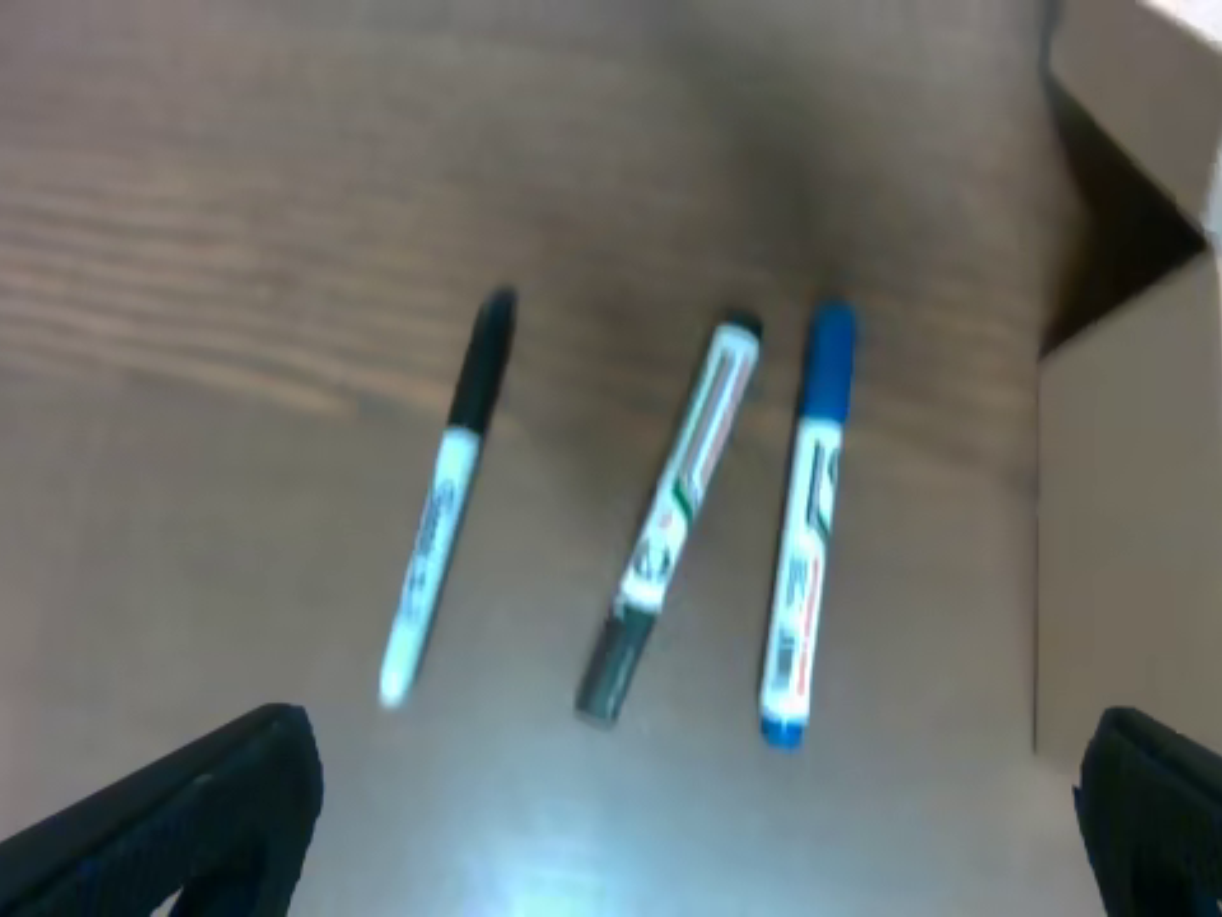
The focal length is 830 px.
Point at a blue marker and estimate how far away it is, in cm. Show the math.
Pixel: (826, 390)
Opposite edges: (779, 744), (836, 302)
Apparent size = √((836 - 779)² + (744 - 302)²) = 446 px
Physical size ≈ 14.3 cm
Depth = focal length × physical size / apparent size = 830 × 14.3 / 446 = 26.6 cm
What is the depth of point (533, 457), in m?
0.28
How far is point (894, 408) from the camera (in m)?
0.29
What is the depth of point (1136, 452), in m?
0.22
